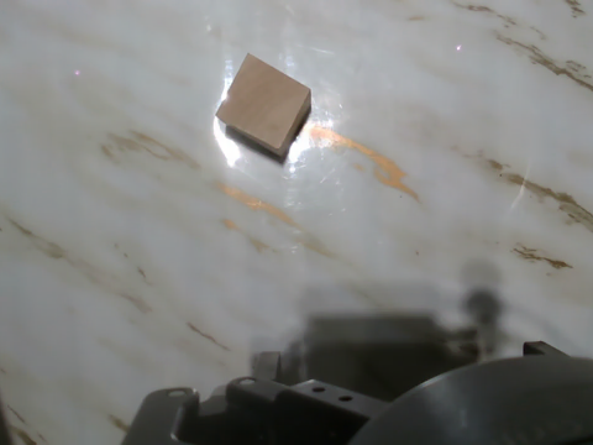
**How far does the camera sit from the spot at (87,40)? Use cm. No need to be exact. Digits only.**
43

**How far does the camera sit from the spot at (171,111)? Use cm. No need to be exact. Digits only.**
43

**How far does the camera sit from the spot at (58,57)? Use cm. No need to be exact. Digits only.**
43

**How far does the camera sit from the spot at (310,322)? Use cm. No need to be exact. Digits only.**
43

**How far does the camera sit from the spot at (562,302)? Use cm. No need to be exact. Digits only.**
43

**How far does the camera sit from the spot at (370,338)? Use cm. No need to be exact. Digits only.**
43

